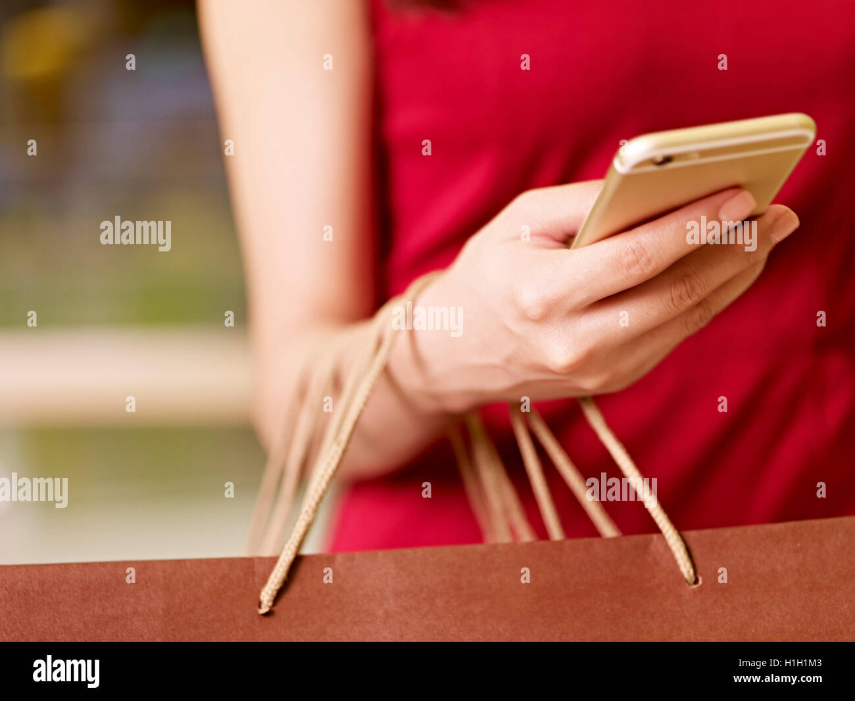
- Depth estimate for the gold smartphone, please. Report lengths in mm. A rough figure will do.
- Somewhere near 355 mm.
